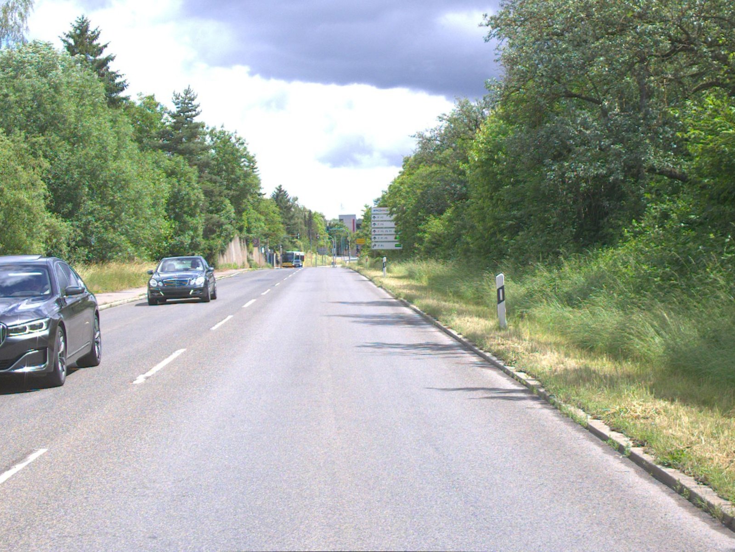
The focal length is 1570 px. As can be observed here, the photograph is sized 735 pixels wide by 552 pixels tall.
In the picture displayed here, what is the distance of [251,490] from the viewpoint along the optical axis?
394 inches

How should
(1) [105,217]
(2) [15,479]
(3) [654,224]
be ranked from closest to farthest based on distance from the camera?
1. (2) [15,479]
2. (3) [654,224]
3. (1) [105,217]

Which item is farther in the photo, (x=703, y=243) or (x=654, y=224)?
(x=654, y=224)

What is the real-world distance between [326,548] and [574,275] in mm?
31120

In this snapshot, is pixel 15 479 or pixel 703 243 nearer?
pixel 15 479

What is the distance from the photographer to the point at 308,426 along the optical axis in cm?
1358

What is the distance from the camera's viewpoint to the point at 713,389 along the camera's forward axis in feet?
55.4

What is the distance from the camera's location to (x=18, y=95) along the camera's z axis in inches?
2802

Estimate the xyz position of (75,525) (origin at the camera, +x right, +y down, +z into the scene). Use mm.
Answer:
(-1615, 1365, 8687)

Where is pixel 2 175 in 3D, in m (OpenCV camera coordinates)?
(-12.97, -3.54, 55.64)

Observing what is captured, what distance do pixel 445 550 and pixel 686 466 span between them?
9.37 feet

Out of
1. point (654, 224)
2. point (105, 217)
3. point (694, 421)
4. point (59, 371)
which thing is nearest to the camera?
point (694, 421)

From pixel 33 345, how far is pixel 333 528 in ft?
32.2

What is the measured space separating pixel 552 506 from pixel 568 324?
18.5 m

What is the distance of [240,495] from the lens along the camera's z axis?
9.80 m

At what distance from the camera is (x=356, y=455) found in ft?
38.6

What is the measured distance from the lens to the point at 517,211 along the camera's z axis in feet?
173

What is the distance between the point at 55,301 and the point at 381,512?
9263 mm

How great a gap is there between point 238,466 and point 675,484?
10.1ft

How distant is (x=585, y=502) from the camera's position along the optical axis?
32.1 ft

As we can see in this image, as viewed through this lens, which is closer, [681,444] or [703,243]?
[681,444]

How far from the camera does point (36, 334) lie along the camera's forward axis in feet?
58.2

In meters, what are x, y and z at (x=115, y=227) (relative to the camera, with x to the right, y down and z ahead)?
(-11.32, -2.14, 70.49)
